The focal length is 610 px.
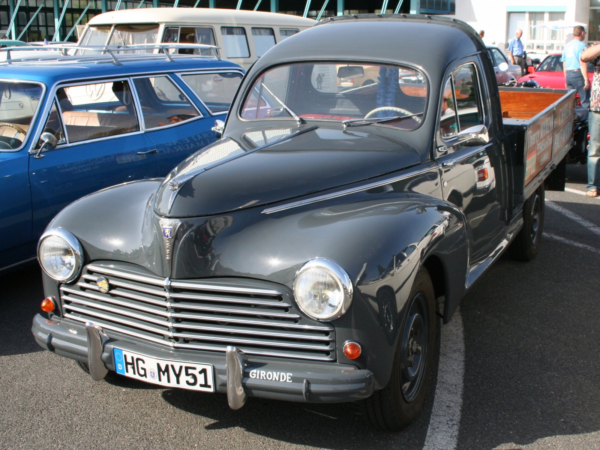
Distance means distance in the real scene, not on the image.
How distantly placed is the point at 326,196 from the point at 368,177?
321mm

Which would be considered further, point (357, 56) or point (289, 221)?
point (357, 56)

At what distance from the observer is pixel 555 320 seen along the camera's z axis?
4277mm

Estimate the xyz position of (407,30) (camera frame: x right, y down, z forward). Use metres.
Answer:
(0.70, -1.27, 3.96)

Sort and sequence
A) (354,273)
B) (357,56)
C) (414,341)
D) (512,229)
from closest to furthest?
(354,273) → (414,341) → (357,56) → (512,229)

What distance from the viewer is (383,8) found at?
24.2m

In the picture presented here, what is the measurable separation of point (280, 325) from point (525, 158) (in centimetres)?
278

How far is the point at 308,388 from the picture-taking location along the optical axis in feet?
8.23

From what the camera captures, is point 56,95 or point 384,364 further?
point 56,95

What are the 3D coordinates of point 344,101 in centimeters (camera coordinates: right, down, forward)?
(28, -78, 384)

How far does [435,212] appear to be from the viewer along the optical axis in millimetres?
3068

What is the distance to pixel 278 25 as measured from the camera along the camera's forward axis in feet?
43.4

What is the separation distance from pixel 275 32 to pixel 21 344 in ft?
34.6

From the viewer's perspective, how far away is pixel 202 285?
2.67 metres

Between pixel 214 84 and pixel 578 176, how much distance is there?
226 inches

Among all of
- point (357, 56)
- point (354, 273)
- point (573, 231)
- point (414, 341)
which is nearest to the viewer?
point (354, 273)

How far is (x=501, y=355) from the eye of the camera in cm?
377

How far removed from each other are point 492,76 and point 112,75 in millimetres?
3254

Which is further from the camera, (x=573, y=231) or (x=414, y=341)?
(x=573, y=231)

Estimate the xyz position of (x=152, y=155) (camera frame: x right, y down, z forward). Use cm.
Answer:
(-132, -62, 546)

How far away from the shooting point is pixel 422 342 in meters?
3.09

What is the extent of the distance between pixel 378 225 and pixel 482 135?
1490 millimetres

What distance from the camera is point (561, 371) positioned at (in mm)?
3562
